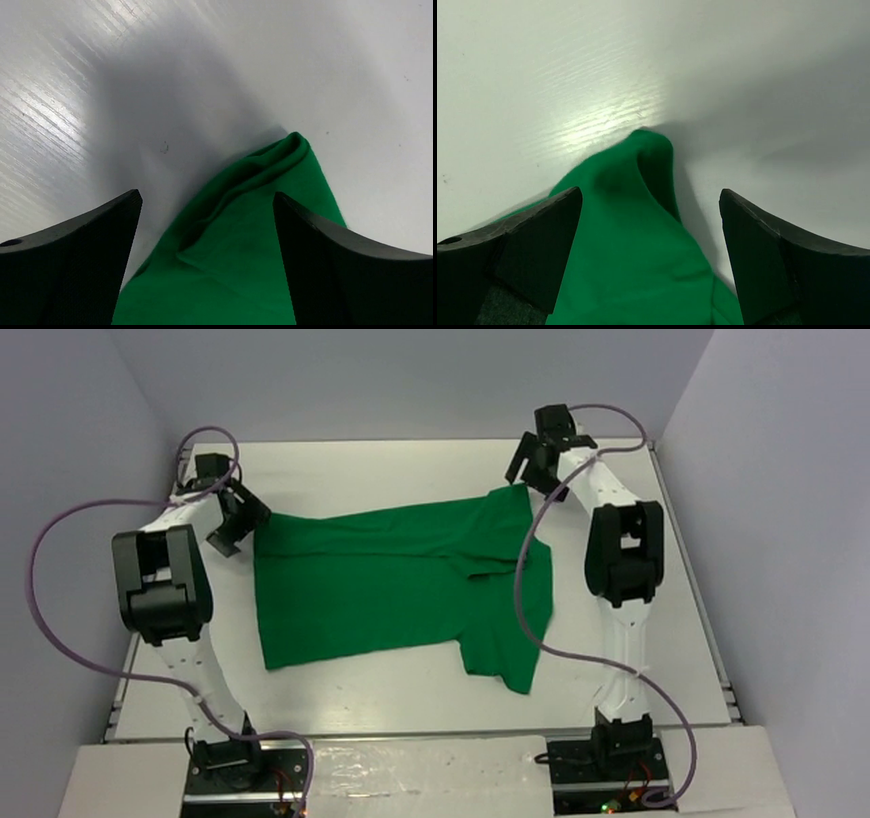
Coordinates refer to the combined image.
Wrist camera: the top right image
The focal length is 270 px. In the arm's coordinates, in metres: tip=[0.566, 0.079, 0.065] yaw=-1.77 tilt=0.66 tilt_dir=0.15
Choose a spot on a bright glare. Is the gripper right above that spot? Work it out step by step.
Bright glare: at (607, 124)
Going straight down, the gripper lands at: (664, 176)
Error right in the picture ≈ -0.041 m
Error up in the picture ≈ 0.032 m
Picture right, in the arm's axes = (cos(yaw), sin(yaw)) = (cos(-1.77), sin(-1.77)) = (-0.198, -0.980)
Picture up, in the arm's axes = (-sin(yaw), cos(yaw)) = (0.980, -0.198)
Move = error right × picture right + error up × picture up = -0.041 × (-0.198, -0.980) + 0.032 × (0.980, -0.198) = (0.039, 0.034) m
Goal = tip + move = (0.566, 0.079) + (0.039, 0.034) = (0.605, 0.113) m
Length of the move = √(0.039² + 0.034²) = 0.052 m
Lined up (within 0.02 m)? 0.052 ≥ 0.02, so no
